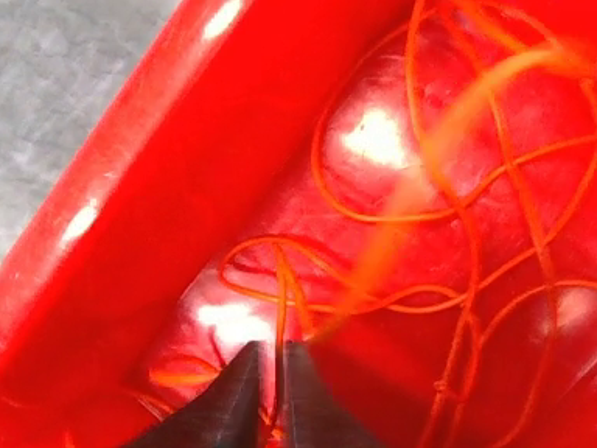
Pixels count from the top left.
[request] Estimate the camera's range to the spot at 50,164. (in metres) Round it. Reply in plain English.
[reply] The distance from the camera to the spot at 50,164 is 0.18 metres.
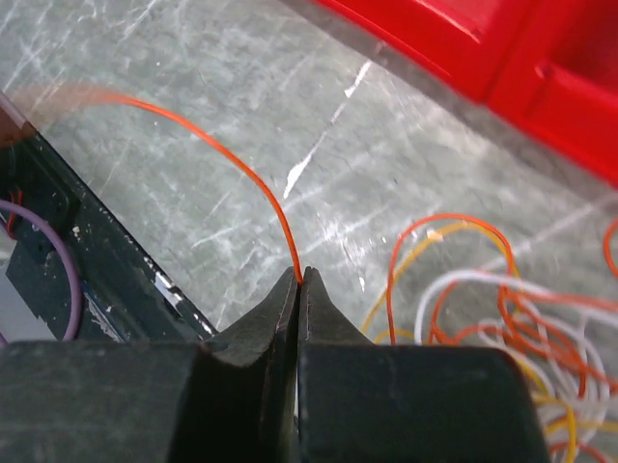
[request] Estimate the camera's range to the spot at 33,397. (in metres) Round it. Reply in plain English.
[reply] The distance from the camera to the spot at 33,397 is 0.03 metres.
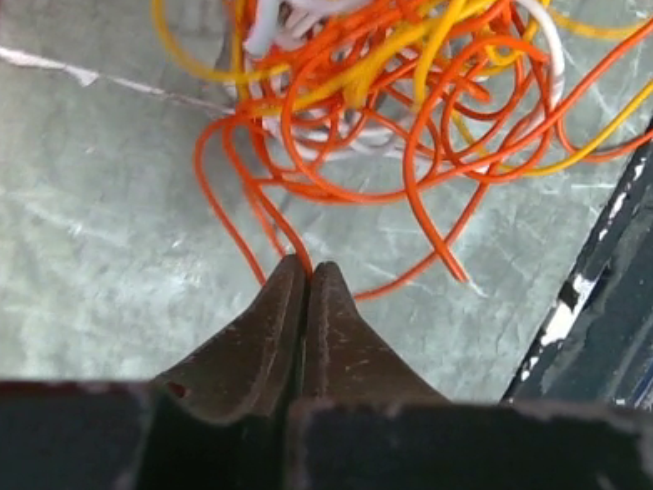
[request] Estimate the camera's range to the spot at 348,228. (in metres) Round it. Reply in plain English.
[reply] The distance from the camera to the spot at 348,228 is 0.20 metres.
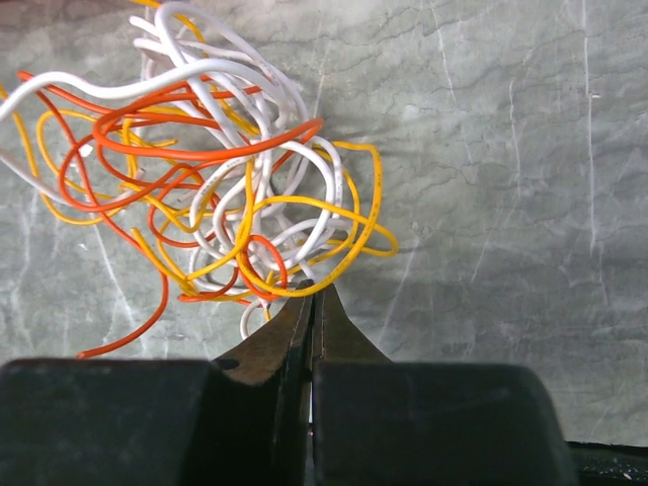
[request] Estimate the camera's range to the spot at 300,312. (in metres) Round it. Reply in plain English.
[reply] The distance from the camera to the spot at 300,312 is 0.11 metres.
